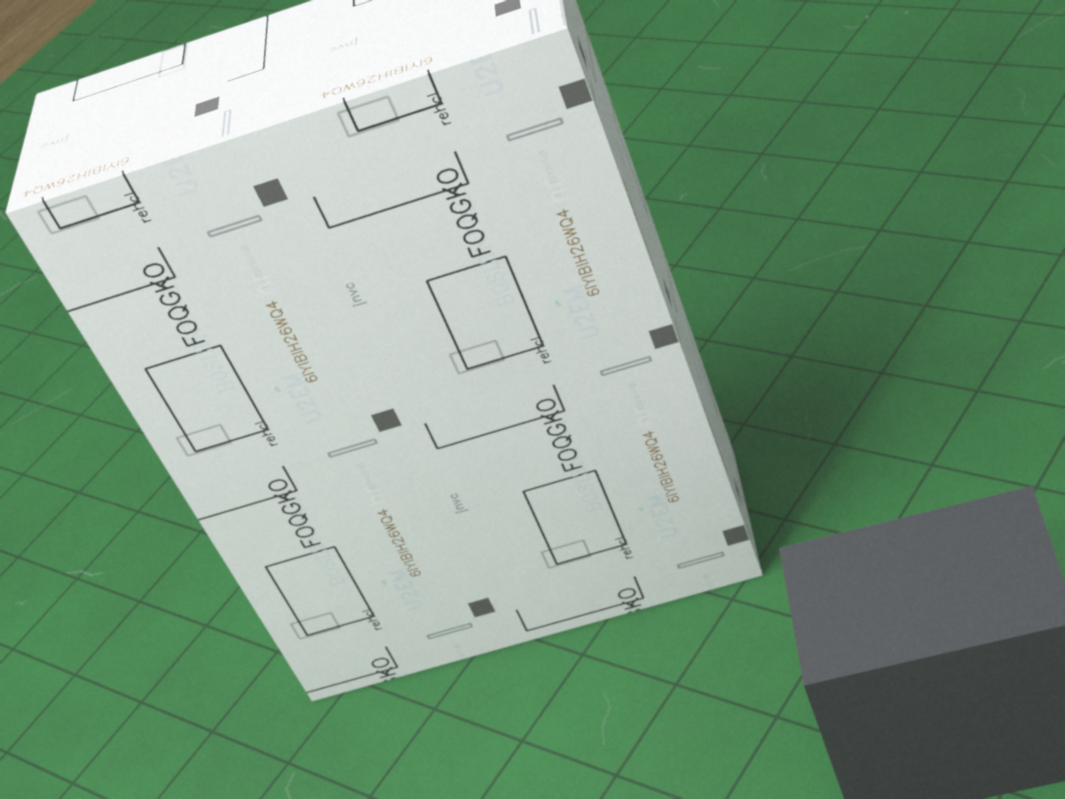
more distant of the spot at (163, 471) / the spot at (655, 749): The spot at (163, 471).
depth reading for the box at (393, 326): 0.519m.
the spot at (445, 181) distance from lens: 0.490m.
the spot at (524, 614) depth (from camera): 0.597m.
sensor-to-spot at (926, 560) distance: 0.493m.
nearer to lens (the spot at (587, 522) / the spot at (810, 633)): The spot at (810, 633).
